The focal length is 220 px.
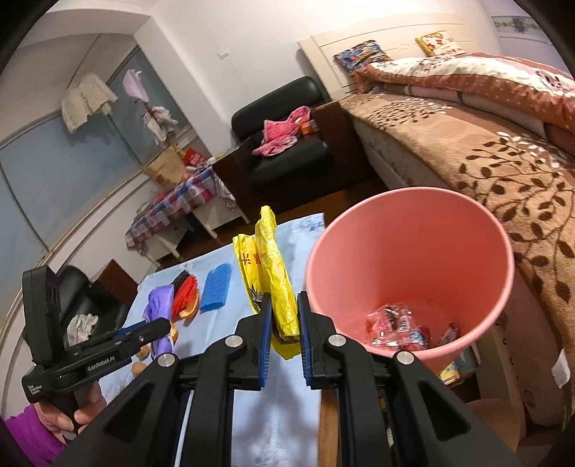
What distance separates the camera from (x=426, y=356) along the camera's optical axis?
0.373 feet

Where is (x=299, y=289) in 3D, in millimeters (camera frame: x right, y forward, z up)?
(16, 266, -54)

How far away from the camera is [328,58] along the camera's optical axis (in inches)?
48.55

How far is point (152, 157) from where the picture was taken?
80.64 inches

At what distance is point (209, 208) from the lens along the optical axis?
162.4cm

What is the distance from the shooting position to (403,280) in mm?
323

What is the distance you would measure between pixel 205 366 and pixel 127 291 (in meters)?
1.378

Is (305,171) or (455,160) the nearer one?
(455,160)

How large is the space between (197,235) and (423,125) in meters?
2.108

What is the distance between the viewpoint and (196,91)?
1501 mm

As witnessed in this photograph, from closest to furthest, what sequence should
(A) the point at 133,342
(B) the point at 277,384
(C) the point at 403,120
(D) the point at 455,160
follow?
(A) the point at 133,342 < (B) the point at 277,384 < (D) the point at 455,160 < (C) the point at 403,120

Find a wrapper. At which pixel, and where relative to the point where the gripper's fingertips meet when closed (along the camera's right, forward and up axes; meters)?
(272, 272), offset (-0.008, -0.011, 0.021)

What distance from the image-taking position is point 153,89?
1.534 m

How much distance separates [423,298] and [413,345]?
94mm

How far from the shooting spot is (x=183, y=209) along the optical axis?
158.0 centimetres

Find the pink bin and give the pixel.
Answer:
[495, 287]

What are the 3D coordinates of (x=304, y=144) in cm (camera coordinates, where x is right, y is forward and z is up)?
(11.8, 127.6, 61.9)

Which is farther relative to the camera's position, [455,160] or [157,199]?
[157,199]

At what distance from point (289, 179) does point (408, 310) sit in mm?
1167
